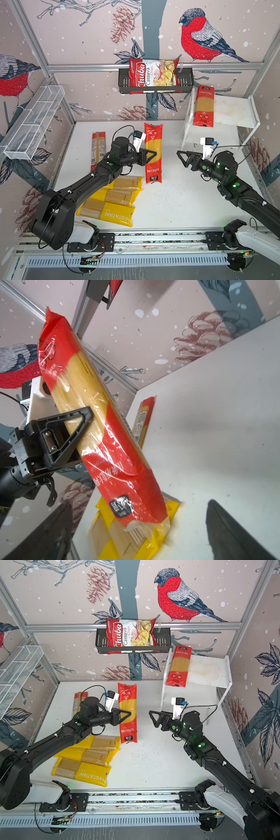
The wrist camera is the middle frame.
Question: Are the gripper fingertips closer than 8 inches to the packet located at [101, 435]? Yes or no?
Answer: yes

